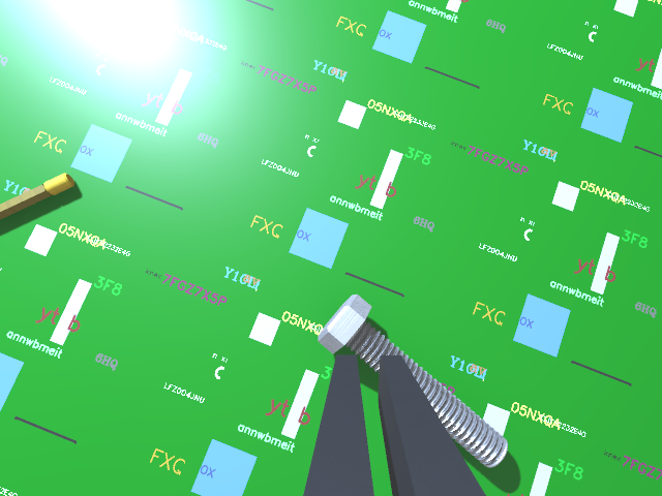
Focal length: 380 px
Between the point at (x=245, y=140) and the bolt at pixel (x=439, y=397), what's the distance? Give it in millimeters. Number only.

199

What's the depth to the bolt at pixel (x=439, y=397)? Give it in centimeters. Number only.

21.3

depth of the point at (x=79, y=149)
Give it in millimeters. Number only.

250

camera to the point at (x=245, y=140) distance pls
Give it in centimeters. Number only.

25.4

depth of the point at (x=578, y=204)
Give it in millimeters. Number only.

255

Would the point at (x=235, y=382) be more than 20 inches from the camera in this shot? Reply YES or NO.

NO

